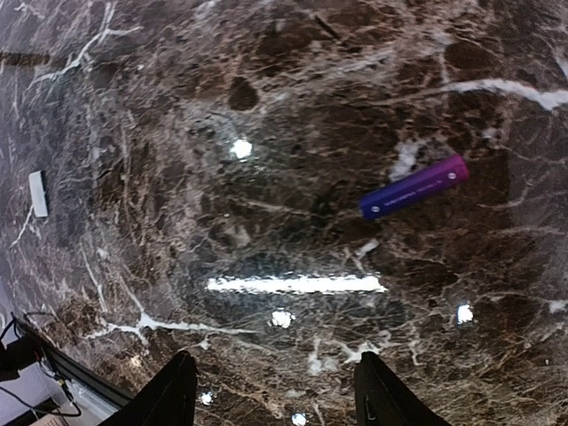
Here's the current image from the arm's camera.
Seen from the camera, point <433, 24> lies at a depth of 9.0 cm.
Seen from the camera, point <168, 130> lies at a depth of 15.8 cm.
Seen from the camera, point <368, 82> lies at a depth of 10.7 cm.
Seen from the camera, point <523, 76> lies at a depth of 7.9 cm.
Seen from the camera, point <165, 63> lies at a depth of 14.9 cm.
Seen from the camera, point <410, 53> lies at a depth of 9.7 cm.
